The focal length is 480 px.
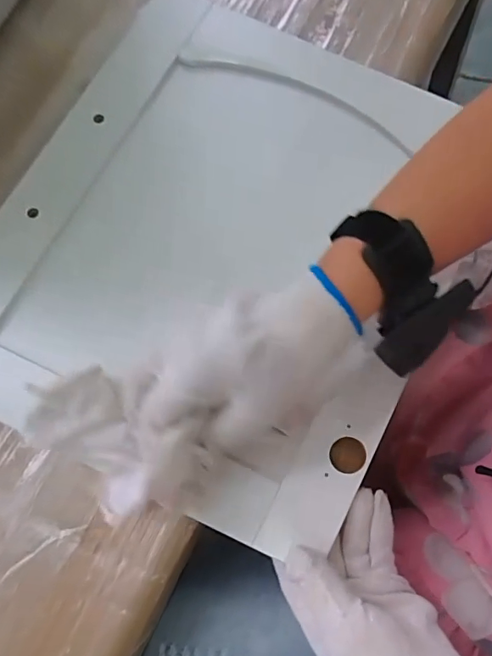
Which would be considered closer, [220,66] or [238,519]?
[238,519]

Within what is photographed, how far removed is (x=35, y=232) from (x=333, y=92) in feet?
0.87

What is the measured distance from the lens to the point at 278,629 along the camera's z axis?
338mm

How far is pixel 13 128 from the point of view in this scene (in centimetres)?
47.8

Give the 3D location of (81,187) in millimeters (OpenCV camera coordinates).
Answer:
(-124, -103, 438)

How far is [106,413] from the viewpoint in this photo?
33.6cm

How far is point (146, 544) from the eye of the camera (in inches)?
12.91

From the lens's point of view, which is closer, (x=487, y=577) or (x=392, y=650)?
(x=392, y=650)

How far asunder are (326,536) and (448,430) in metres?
0.23

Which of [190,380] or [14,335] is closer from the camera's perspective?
[190,380]

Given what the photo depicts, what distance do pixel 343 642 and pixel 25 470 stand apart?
24.9 centimetres

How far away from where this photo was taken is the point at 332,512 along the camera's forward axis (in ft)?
1.02

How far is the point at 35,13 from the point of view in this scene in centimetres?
51.0

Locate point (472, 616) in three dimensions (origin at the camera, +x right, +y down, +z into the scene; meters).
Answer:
(0.175, 0.226, 0.319)

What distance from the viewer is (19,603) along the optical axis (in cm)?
32.3

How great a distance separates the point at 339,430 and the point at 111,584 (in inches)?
7.34

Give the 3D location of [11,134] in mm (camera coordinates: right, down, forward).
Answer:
(-187, -150, 477)

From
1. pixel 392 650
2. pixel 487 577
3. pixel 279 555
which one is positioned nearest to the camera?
pixel 392 650

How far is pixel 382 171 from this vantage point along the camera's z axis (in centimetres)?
41.9

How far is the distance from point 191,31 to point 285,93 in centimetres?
9.5

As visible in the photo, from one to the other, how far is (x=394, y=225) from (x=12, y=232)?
0.29 meters

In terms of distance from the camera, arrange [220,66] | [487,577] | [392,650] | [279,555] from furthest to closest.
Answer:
[220,66]
[487,577]
[279,555]
[392,650]

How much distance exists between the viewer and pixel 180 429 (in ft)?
0.95
